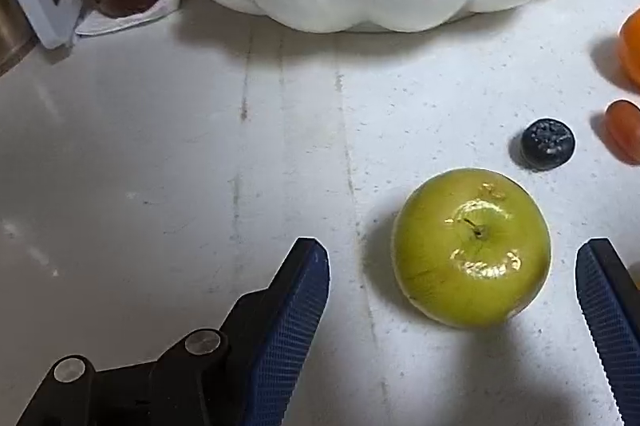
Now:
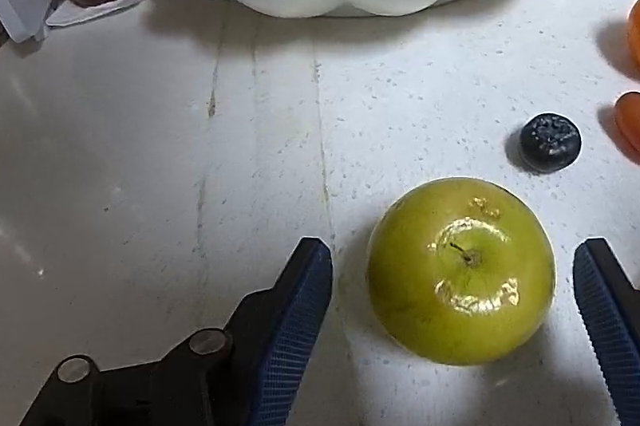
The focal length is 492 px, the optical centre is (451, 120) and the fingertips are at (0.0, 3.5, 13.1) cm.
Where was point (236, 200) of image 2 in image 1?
[270, 194]
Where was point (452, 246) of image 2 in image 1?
[466, 221]
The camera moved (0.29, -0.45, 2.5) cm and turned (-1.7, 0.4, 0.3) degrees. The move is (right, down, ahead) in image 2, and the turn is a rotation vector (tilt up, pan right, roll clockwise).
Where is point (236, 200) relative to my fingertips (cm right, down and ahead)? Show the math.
Same point in image 1: (270, 194)
Lens distortion: too large to triangulate
Estimated depth ≈ 16.6 cm
Right of the camera ≈ -7.9 cm
Down from the camera ≈ 2.9 cm
Offset = (right, down, depth) - fingertips = (-7.9, 2.9, 16.6) - (0.0, 3.5, 13.1) = (-7.9, -0.6, 3.5) cm
Between the fingers? no
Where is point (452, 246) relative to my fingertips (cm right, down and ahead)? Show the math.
Same point in image 1: (466, 221)
Lens distortion: small
Corrected for the turn = (466, 221) rotated by (1.7, -0.4, -0.3) degrees = (463, 206)
Parallax in y = 206 - 246 = -40 px
Pixels from centre = 206 - 120 = 86 px
Depth = (focal length × move down - pixels from centre × move ahead) / parallax = (492 × (-0.45) - 86 × 2.5) / (-40) = (-221.4 - 215) / (-40) = -436.4 / (-40) = 10.9 cm
Right of the camera = (x - centre x) × depth / focal length = (452 - 451) × 10.9 / 492 = 0.0 cm
Down from the camera = (y - centre y) × depth / focal length = (246 - 120) × 10.9 / 492 = 2.8 cm
Offset = (right, down, depth) - fingertips = (0.0, 2.8, 10.9) - (0.0, 3.5, 13.1) = (0.0, -0.7, -2.2) cm
Between the fingers? maybe
